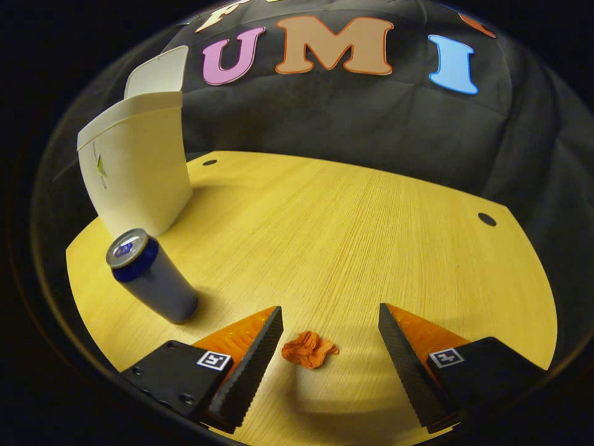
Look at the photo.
- depth order the spot at pixel <336, 346> vs the spot at pixel <418, 108> - farther: spot at pixel <418, 108>
- viewer distance to the spot at pixel <242, 300> (cm): 21.1
- the spot at pixel <335, 168> depth (from camera) (cm): 55.9
